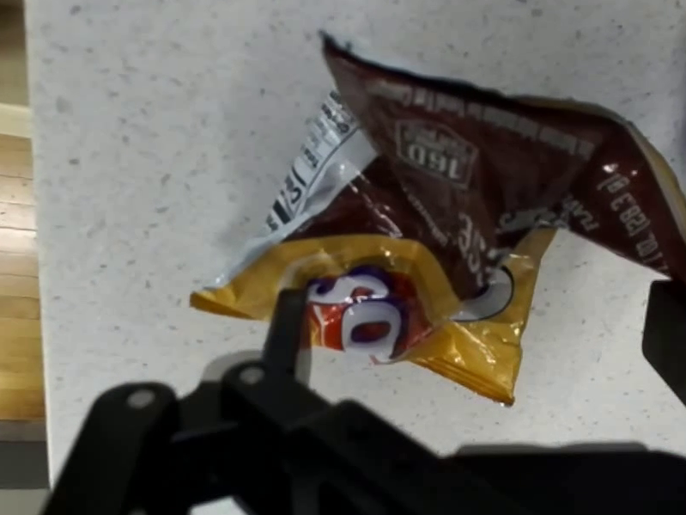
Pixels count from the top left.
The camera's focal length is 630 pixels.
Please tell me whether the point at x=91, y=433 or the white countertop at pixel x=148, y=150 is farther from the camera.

white countertop at pixel x=148, y=150

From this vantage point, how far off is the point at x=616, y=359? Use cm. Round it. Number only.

25

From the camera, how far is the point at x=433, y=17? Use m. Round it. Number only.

0.15

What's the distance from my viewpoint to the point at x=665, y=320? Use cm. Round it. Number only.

15

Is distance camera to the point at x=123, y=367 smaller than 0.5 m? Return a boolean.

true

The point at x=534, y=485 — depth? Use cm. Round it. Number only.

9

